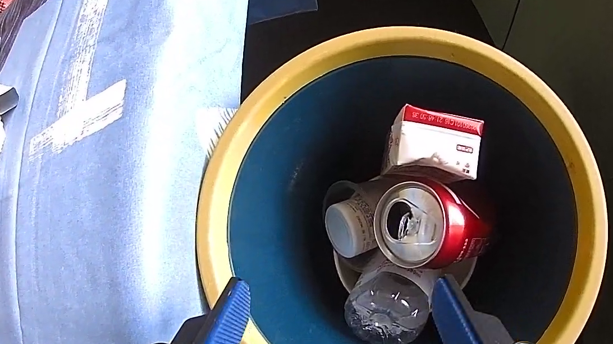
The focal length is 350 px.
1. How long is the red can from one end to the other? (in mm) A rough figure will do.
80 millimetres
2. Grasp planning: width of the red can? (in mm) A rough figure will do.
54 millimetres
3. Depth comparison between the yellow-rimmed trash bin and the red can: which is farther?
the yellow-rimmed trash bin
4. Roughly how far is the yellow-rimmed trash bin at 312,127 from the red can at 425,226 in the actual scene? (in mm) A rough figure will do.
105 millimetres
